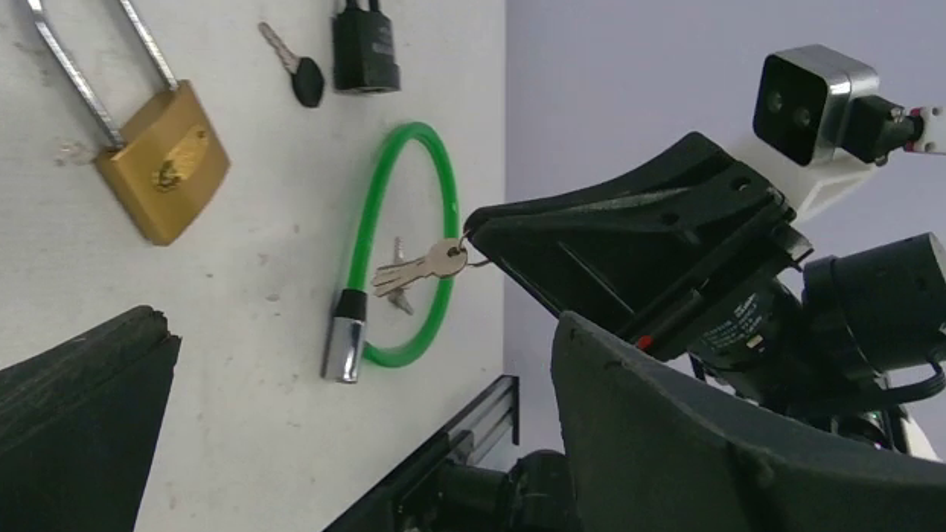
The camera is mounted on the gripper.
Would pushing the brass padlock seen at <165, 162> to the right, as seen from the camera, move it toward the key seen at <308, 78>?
yes

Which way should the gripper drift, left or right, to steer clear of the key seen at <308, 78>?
right

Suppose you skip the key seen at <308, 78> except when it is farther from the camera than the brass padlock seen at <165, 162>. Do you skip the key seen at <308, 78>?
no

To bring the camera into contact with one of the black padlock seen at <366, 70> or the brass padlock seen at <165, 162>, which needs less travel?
the brass padlock

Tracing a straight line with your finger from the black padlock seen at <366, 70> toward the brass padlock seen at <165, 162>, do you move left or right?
left

